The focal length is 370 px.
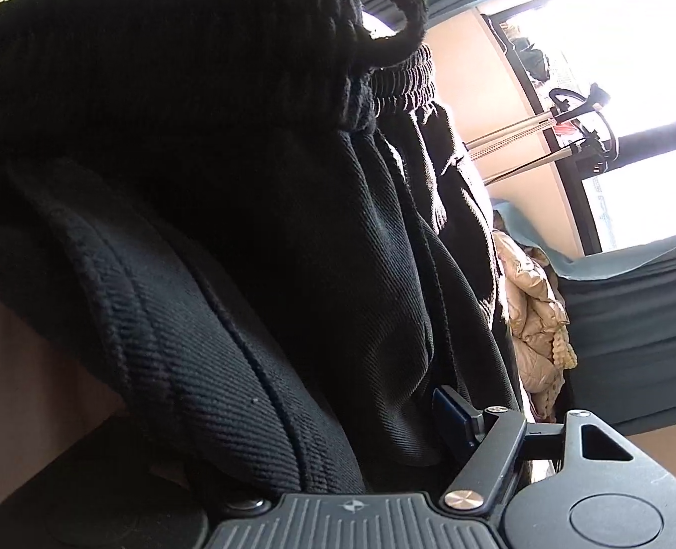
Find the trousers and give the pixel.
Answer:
(268, 228)

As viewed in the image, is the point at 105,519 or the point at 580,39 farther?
the point at 580,39

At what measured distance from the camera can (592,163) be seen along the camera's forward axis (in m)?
1.415

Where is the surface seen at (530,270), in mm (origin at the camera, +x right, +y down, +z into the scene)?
(654, -23, 1158)

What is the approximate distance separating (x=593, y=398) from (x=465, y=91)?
175.3 centimetres

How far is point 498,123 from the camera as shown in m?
1.431

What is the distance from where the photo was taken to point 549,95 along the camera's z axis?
3.869 feet

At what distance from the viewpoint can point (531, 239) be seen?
4.752ft

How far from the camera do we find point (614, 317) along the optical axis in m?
1.439

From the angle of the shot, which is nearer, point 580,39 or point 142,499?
point 142,499

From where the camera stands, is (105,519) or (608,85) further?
(608,85)

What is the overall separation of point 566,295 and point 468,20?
4.387 ft

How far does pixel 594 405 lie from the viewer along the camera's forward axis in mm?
1673

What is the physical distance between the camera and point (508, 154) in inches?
59.42

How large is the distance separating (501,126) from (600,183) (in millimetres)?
595

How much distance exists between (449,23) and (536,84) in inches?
20.07

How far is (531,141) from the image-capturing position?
143.6 centimetres

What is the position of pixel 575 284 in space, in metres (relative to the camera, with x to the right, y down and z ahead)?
(1.080, 0.027, 1.464)
